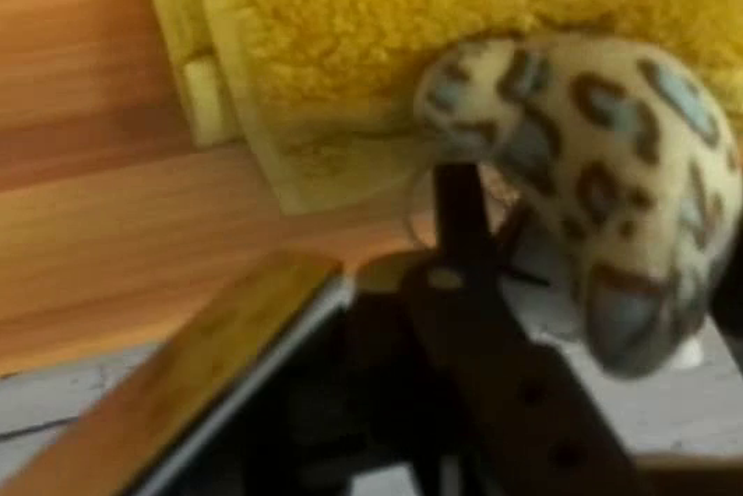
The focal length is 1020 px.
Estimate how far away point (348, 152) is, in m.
0.160
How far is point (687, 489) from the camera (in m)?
0.093
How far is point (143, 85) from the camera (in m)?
0.157
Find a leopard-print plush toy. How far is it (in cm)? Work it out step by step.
Pixel: (619, 161)
Edges: (513, 38), (708, 302)
Apparent size = √((708 − 513)² + (302 − 38)²) = 328 px
Actual size ≈ 4.4 cm
Distance from the camera = focal length × actual size / apparent size = 1020 × 4.4 / 328 = 13.7 cm
